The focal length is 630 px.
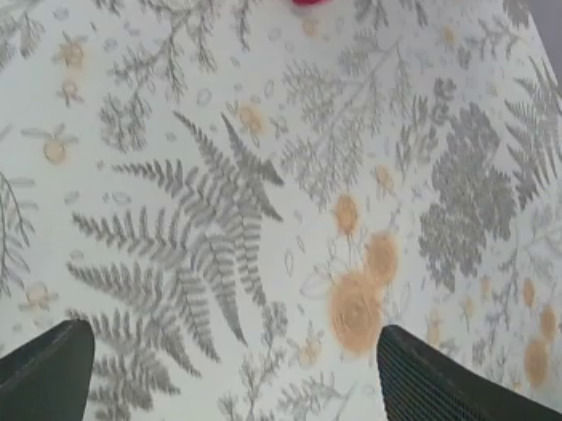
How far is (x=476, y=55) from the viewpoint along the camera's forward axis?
0.498 m

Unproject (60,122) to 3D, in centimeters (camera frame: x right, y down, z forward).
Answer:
(-8.7, -3.5, 24.5)

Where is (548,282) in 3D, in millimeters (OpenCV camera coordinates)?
(220, 60, 529)

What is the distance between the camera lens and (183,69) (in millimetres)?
293

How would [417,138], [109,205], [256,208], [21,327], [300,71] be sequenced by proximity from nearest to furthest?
[21,327] → [109,205] → [256,208] → [300,71] → [417,138]

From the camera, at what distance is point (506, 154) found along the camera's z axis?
0.510 metres

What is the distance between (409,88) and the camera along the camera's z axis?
425 millimetres

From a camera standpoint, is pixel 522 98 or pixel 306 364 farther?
pixel 522 98

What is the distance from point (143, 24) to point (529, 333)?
0.375 m

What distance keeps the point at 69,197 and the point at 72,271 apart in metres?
0.029

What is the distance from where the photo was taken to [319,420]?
31.8cm

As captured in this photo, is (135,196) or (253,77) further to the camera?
(253,77)

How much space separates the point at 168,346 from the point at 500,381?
287 millimetres

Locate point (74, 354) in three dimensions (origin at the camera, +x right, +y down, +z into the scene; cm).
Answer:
(-4.5, 3.1, 13.3)

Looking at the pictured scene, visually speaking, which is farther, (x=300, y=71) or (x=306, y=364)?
(x=300, y=71)

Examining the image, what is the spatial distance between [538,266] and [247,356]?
12.66 inches

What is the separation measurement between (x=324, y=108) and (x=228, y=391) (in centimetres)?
16.8

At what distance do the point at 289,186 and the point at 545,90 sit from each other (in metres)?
0.353

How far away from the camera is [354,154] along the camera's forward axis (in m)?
0.373

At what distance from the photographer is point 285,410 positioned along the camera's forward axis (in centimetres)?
30.3

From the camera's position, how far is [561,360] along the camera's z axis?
0.526 m

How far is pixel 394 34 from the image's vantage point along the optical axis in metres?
0.423

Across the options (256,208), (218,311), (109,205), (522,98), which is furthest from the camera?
(522,98)
